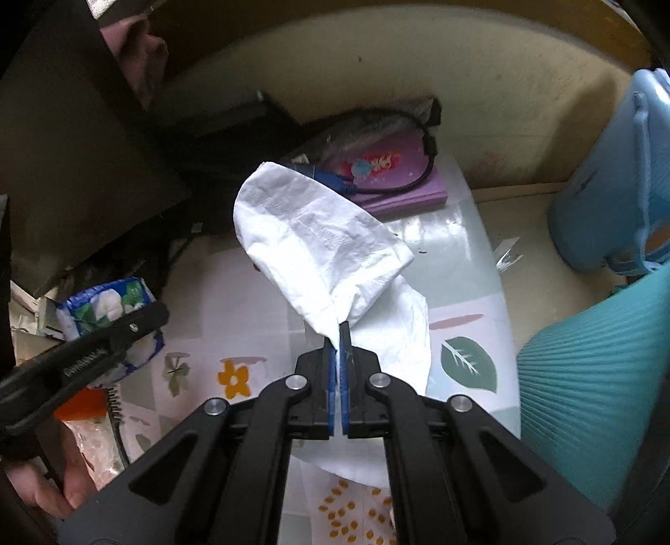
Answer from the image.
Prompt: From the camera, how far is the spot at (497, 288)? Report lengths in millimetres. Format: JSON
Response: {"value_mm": 188}

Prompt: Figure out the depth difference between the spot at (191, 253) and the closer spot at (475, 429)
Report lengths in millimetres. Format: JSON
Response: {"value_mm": 237}

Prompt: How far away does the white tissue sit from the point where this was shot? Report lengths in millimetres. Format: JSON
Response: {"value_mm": 130}

